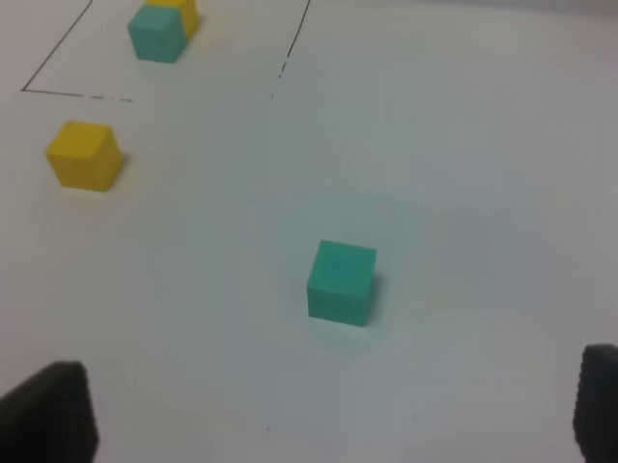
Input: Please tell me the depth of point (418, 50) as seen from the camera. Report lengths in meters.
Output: 0.631 m from the camera.
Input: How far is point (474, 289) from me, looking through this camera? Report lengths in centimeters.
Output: I'd estimate 43.3 cm.
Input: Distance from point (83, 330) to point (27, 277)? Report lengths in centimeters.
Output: Roughly 7.2 cm.
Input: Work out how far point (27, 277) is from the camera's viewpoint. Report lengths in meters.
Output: 0.452 m, roughly.
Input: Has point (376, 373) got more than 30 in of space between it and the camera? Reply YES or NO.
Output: NO
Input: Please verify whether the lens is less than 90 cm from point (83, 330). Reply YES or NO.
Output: YES
